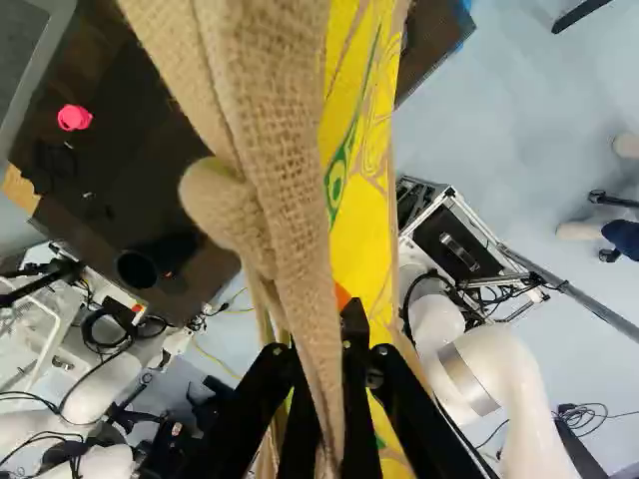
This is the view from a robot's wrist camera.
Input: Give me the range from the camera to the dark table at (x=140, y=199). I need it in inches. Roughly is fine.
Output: roughly 24in
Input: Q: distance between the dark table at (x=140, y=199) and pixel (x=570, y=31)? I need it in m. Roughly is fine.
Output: roughly 1.75m
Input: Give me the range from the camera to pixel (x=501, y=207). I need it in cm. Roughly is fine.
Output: roughly 122cm
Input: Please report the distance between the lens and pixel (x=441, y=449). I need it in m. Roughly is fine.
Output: roughly 0.08m
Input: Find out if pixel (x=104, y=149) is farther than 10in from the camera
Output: yes
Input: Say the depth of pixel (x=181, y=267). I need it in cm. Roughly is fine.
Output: roughly 67cm
